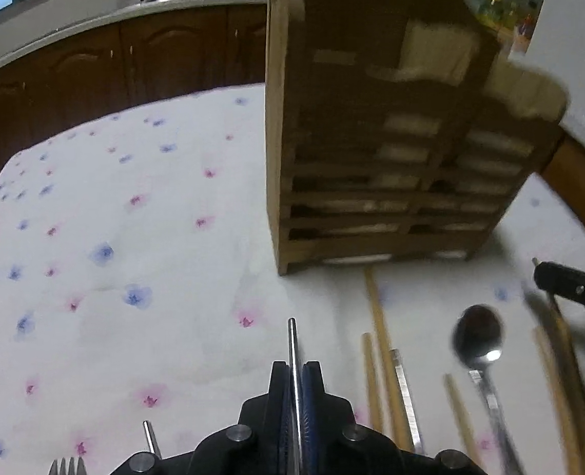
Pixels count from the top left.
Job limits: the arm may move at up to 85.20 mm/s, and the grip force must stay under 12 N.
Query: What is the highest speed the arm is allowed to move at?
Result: The arm may move at up to 85.20 mm/s.
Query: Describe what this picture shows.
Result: A black gripper reaches over a table where a brown slatted box stands among some thin sticks and metal utensils.
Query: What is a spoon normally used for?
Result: It is used for scooping, stirring or eating food.
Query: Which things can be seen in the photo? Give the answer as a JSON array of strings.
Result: ["flower-patterned cloth", "slatted wooden box", "metal spoon", "thin wooden sticks", "thin metal stick", "black gripper"]
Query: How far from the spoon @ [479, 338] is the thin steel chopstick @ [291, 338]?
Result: around 114 millimeters
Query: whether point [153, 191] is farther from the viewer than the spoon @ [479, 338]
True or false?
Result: true
